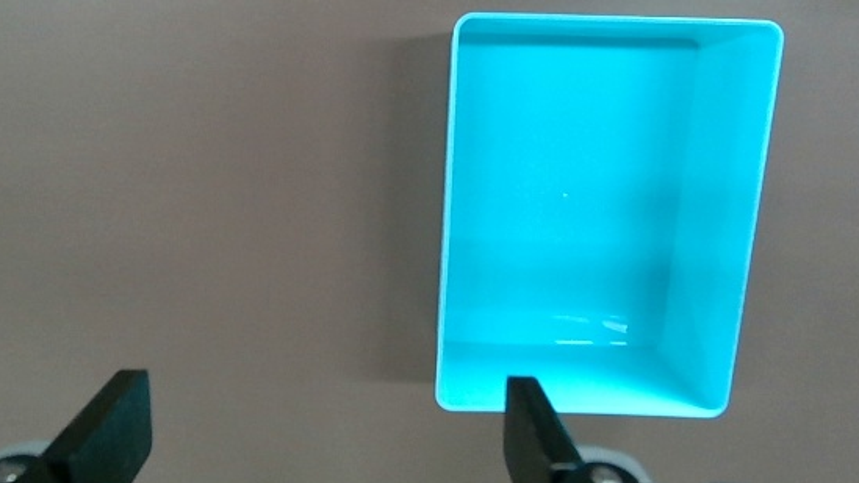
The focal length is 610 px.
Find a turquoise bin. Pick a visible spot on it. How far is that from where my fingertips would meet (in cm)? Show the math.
Where the fingertips would meet: at (333, 385), depth ≈ 16.4 cm
Turquoise bin: at (607, 143), depth ≈ 55.3 cm
Ahead = object depth − fingertip depth = 55.3 − 16.4 = 38.9 cm
Right of the fingertips ≈ 22.6 cm
Down from the fingertips ≈ -8.0 cm
Distance = √(ahead² + right² + down²) = √(38.9² + 22.6² + (-8.0)²) = 45.7 cm
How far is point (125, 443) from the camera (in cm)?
13.5
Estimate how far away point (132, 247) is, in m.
0.579
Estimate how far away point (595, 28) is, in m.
0.489
